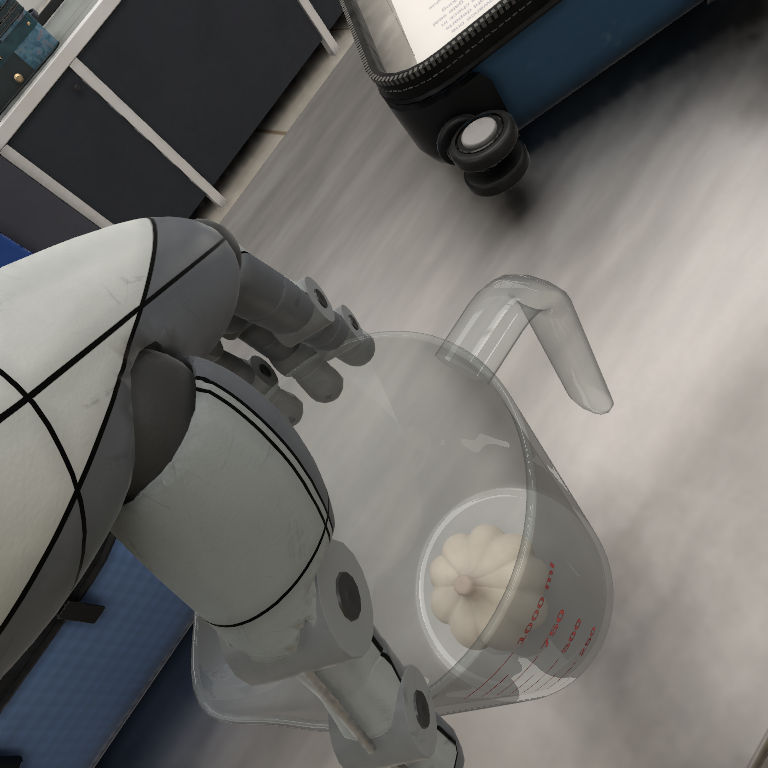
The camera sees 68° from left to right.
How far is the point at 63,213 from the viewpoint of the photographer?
202.4 cm

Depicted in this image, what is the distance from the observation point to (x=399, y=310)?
0.439 metres

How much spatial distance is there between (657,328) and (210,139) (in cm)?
235.2

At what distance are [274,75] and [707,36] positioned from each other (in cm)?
233.4

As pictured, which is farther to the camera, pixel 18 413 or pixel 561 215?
pixel 561 215

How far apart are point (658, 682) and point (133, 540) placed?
25.3 cm

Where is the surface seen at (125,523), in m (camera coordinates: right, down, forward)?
(-0.038, 0.020, 0.083)

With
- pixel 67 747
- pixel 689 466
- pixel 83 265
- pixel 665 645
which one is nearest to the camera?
pixel 83 265

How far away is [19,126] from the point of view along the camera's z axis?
1871 mm

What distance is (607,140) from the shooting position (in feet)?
1.333

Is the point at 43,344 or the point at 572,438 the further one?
the point at 572,438

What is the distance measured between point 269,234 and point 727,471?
1.527 ft

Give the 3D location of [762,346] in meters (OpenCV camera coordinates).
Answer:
(0.193, -0.019, 0.291)

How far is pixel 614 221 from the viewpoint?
1.221 ft

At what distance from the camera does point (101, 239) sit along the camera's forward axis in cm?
9.7

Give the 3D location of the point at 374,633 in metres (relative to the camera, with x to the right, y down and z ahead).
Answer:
(-0.002, 0.051, 0.116)

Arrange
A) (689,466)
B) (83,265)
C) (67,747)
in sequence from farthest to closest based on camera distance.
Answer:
(67,747), (689,466), (83,265)

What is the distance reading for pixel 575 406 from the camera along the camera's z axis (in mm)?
329

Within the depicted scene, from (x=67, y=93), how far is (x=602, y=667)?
2324 millimetres

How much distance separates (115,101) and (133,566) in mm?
2178

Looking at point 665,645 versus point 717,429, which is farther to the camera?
point 717,429

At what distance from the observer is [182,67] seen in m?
2.137

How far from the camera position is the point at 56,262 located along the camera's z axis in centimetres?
8.5
